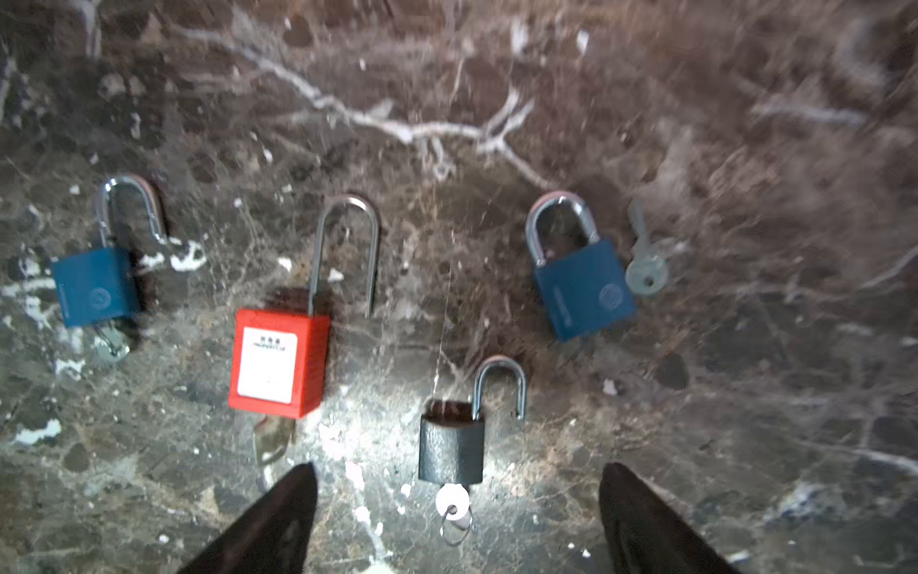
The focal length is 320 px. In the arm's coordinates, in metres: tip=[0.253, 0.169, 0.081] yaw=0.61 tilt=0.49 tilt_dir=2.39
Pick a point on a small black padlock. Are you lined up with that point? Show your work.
Small black padlock: at (450, 443)
Where the gripper would land: (467, 406)
Gap right in the picture ≈ -0.008 m
Gap up in the picture ≈ -0.013 m
Picture right, in the arm's axes = (cos(yaw), sin(yaw)) = (cos(0.61), sin(0.61)) = (0.820, 0.573)
Picture up, in the arm's axes = (-sin(yaw), cos(yaw)) = (-0.573, 0.820)
Move = gap right · picture right + gap up · picture up = -0.008 · (0.820, 0.573) + (-0.013) · (-0.573, 0.820) = (0.001, -0.015) m
New position = tip + move = (0.253, 0.169) + (0.001, -0.015) = (0.254, 0.154) m
Length of the move = √(0.001² + (-0.015)²) = 0.015 m
Lined up (within 0.02 m)? 0.015 < 0.02, so yes
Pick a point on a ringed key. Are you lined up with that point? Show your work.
Ringed key: at (453, 499)
Where the gripper would land: (467, 406)
Gap right in the picture ≈ -0.008 m
Gap up in the picture ≈ -0.045 m
Picture right, in the arm's axes = (cos(yaw), sin(yaw)) = (cos(0.61), sin(0.61)) = (0.820, 0.573)
Picture up, in the arm's axes = (-sin(yaw), cos(yaw)) = (-0.573, 0.820)
Move = gap right · picture right + gap up · picture up = -0.008 · (0.820, 0.573) + (-0.045) · (-0.573, 0.820) = (0.019, -0.041) m
New position = tip + move = (0.253, 0.169) + (0.019, -0.041) = (0.272, 0.128) m
Length of the move = √(0.019² + (-0.041)²) = 0.045 m
Lined up (within 0.02 m)? 0.045 ≥ 0.02, so no
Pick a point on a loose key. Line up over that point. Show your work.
Loose key: at (645, 270)
Where the gripper would land: (467, 406)
Gap right in the picture ≈ 0.087 m
Gap up in the picture ≈ 0.063 m
Picture right, in the arm's axes = (cos(yaw), sin(yaw)) = (cos(0.61), sin(0.61)) = (0.820, 0.573)
Picture up, in the arm's axes = (-sin(yaw), cos(yaw)) = (-0.573, 0.820)
Move = gap right · picture right + gap up · picture up = 0.087 · (0.820, 0.573) + 0.063 · (-0.573, 0.820) = (0.035, 0.102) m
New position = tip + move = (0.253, 0.169) + (0.035, 0.102) = (0.288, 0.271) m
Length of the move = √(0.035² + 0.102²) = 0.108 m
Lined up before the move (within 0.02 m)? 0.108 ≥ 0.02, so no
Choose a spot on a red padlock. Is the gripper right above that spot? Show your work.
Red padlock: at (278, 360)
Where the gripper would land: (467, 406)
Gap right in the picture ≈ -0.088 m
Gap up in the picture ≈ 0.025 m
Picture right, in the arm's axes = (cos(yaw), sin(yaw)) = (cos(0.61), sin(0.61)) = (0.820, 0.573)
Picture up, in the arm's axes = (-sin(yaw), cos(yaw)) = (-0.573, 0.820)
Move = gap right · picture right + gap up · picture up = -0.088 · (0.820, 0.573) + 0.025 · (-0.573, 0.820) = (-0.086, -0.030) m
New position = tip + move = (0.253, 0.169) + (-0.086, -0.030) = (0.167, 0.139) m
Length of the move = √((-0.086)² + (-0.030)²) = 0.091 m
Lined up (within 0.02 m)? 0.091 ≥ 0.02, so no
